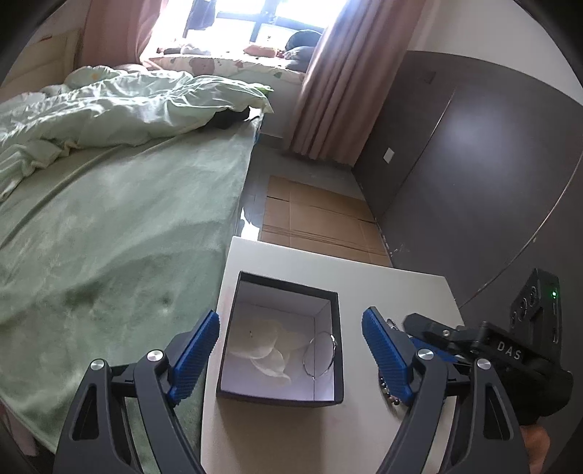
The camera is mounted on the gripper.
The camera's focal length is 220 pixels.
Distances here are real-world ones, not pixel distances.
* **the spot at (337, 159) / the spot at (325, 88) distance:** 58.9 cm.
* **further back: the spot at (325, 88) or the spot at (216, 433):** The spot at (325, 88).
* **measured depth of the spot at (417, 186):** 98.5 cm.
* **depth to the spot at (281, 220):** 108.0 cm.
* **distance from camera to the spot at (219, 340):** 21.4 cm.
